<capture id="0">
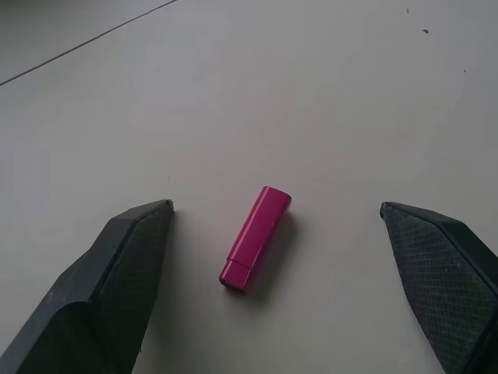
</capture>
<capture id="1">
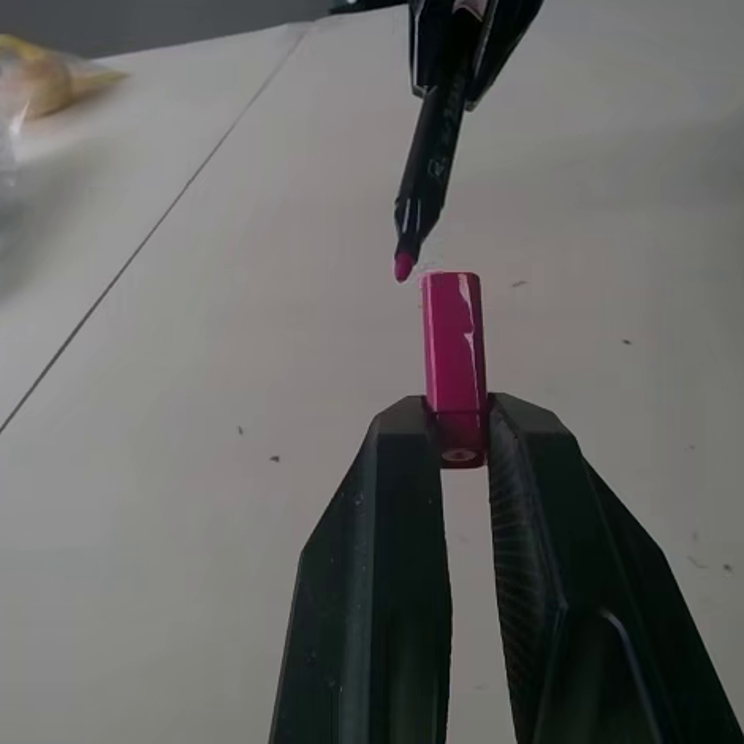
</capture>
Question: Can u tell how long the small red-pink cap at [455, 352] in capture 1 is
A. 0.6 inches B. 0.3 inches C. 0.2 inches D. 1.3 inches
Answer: D

